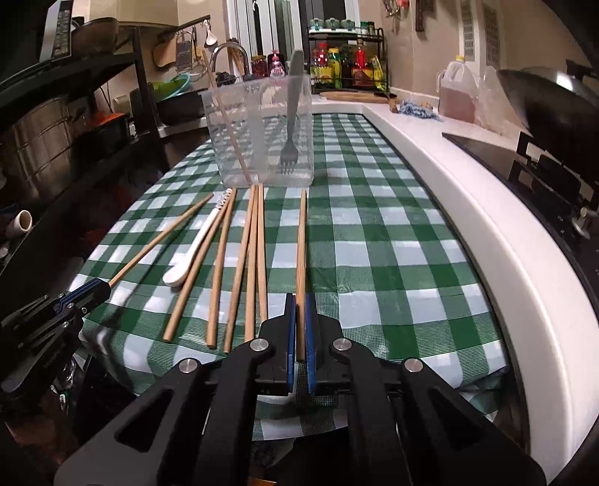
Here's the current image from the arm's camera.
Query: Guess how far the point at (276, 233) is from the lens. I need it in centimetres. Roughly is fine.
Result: 24 cm from the camera.
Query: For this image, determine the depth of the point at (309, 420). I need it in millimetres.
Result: Depth: 132 mm.
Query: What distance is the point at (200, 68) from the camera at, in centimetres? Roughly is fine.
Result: The depth is 99 cm.
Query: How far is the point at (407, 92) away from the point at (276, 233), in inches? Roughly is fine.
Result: That's roughly 35 in.
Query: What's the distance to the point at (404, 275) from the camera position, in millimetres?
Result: 184 mm, roughly.
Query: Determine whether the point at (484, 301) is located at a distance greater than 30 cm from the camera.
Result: no
